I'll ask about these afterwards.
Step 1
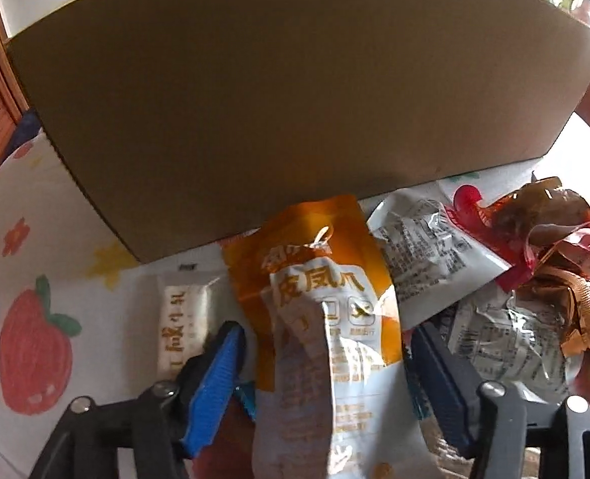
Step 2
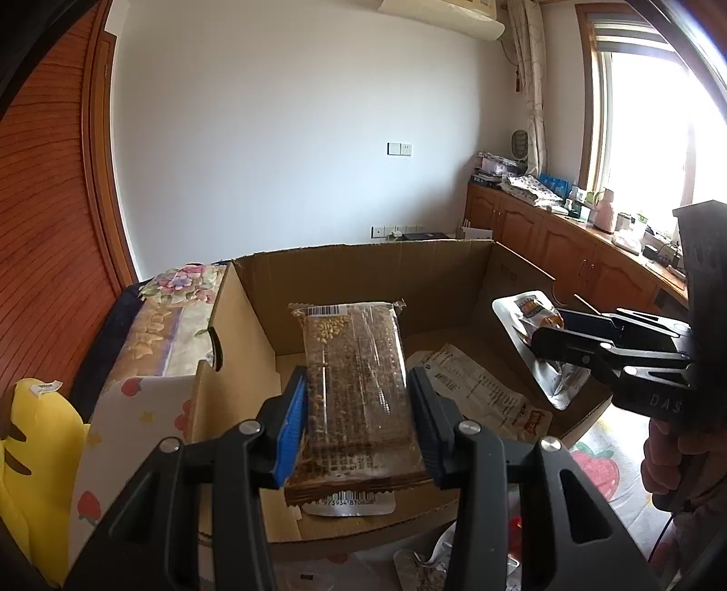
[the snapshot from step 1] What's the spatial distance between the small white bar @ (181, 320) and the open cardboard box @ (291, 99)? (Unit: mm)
91

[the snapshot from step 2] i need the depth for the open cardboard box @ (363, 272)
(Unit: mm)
285

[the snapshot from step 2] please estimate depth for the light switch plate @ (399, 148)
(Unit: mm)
1659

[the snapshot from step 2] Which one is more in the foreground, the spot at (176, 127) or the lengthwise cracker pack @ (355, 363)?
lengthwise cracker pack @ (355, 363)

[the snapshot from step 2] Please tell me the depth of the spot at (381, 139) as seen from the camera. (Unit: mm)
1601

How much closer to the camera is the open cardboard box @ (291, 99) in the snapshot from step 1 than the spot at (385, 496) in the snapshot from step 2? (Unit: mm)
80

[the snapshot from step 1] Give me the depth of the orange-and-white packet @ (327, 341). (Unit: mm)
92

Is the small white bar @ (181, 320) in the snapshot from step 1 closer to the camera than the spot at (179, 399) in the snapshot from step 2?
Yes

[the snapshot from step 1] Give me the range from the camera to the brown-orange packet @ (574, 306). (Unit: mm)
95

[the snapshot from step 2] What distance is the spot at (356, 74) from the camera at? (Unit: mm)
1311

